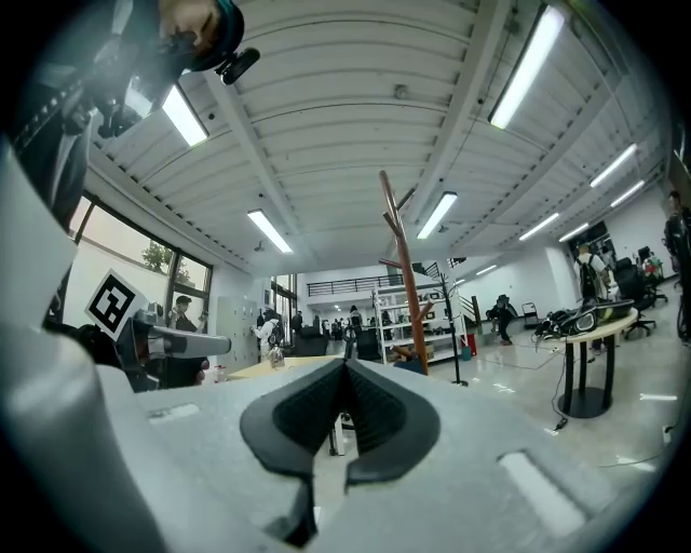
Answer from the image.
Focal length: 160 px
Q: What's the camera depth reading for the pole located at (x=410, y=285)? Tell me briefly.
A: The pole located at (x=410, y=285) is at a depth of 0.47 meters.
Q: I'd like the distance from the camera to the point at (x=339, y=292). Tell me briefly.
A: Seen from the camera, the point at (x=339, y=292) lies at a depth of 5.16 meters.
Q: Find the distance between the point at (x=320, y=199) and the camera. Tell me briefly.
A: The point at (x=320, y=199) sits 2.18 meters from the camera.
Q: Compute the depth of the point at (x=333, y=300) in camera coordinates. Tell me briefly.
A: From the viewpoint of this photo, the point at (x=333, y=300) is 5.02 meters away.
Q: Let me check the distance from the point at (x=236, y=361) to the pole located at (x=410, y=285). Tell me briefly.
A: The point at (x=236, y=361) and the pole located at (x=410, y=285) are 3.53 meters apart.
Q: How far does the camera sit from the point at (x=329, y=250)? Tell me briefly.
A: Looking through the camera, the point at (x=329, y=250) is about 3.78 meters away.
